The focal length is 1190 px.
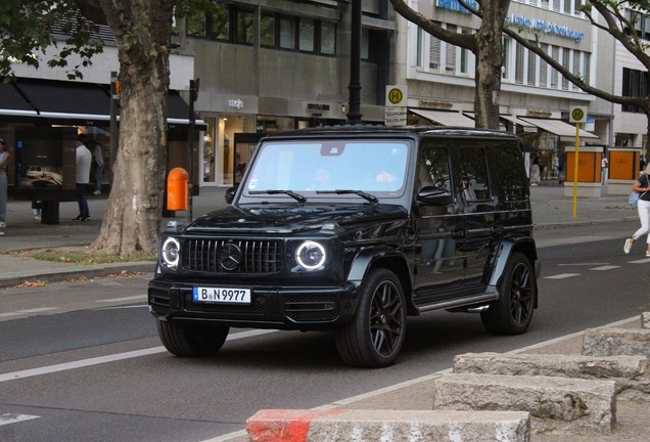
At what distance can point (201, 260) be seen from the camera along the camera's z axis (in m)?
8.50

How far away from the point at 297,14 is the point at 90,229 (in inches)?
986

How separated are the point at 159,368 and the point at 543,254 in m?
13.1

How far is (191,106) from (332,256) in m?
12.8

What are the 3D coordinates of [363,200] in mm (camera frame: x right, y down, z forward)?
(300, -164, 9266)

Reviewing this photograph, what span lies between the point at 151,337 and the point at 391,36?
4239cm

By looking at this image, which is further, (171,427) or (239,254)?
(239,254)

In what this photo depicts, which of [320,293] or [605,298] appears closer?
[320,293]

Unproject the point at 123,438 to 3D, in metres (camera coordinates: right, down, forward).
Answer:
(-1.09, 1.17, 6.40)

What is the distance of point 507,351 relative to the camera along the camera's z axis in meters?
9.46

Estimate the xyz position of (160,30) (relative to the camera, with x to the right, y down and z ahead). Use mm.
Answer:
(-2445, -2841, 17672)

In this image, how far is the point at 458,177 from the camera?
33.0 feet

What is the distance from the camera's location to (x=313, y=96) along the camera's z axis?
156 feet

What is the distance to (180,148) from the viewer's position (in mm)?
28906

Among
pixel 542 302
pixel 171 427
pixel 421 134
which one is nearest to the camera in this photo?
pixel 171 427

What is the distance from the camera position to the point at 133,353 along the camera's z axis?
9.45 meters

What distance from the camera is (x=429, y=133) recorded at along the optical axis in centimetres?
973

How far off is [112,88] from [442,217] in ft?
47.6

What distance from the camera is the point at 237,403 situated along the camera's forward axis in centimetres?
738

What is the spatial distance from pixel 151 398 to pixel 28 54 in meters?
15.2

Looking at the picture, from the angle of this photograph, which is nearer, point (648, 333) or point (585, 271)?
point (648, 333)

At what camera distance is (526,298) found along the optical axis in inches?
423

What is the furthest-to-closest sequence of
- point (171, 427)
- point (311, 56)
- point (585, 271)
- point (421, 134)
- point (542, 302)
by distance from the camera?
1. point (311, 56)
2. point (585, 271)
3. point (542, 302)
4. point (421, 134)
5. point (171, 427)
